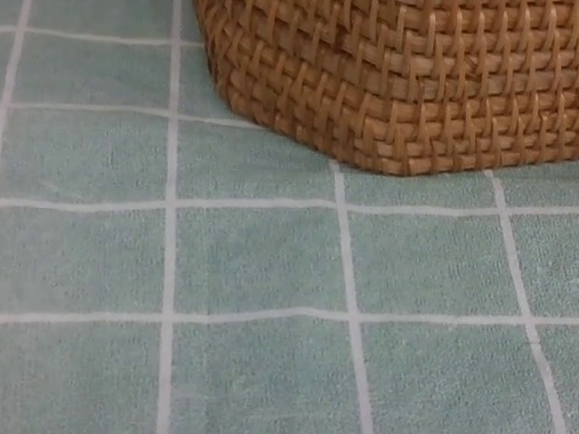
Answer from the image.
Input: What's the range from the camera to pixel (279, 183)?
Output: 296 millimeters from the camera.
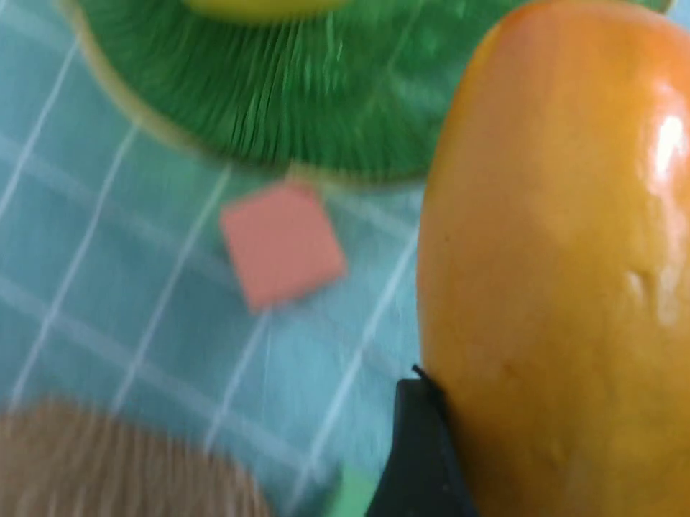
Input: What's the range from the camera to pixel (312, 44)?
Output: 274 millimeters from the camera.
